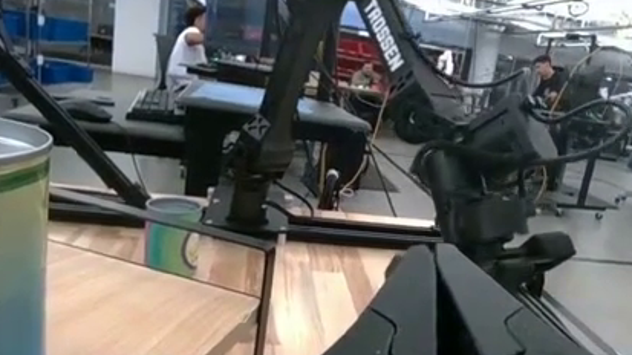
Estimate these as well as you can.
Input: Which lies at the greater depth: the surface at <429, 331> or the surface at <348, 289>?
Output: the surface at <348, 289>
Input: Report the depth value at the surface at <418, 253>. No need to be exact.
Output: ~0.1 metres
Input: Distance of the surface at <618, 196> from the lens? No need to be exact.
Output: ~5.1 metres
